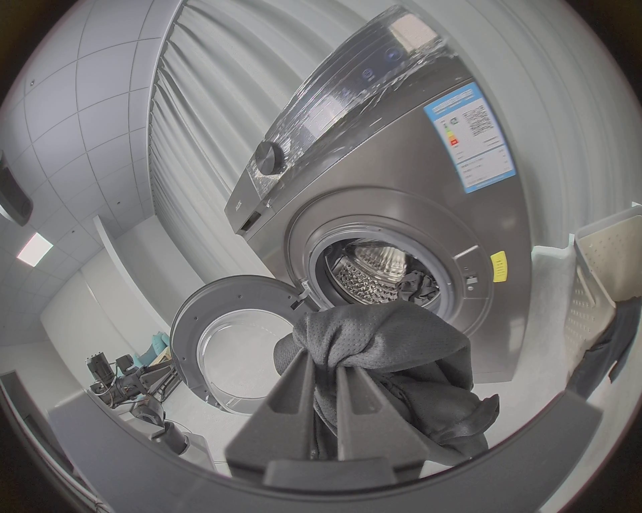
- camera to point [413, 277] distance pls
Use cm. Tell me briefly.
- The distance between the lens and point [413, 277] is 55.5 cm.
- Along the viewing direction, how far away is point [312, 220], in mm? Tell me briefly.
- In this image, the depth of point [312, 220] is roughly 332 mm.
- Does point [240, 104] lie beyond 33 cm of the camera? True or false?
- True
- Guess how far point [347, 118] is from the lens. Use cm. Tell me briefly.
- Point [347, 118] lies at roughly 17.7 cm from the camera.
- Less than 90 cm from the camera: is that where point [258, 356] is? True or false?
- True
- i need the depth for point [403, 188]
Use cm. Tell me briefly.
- The range from the camera to point [403, 188] is 20.6 cm.
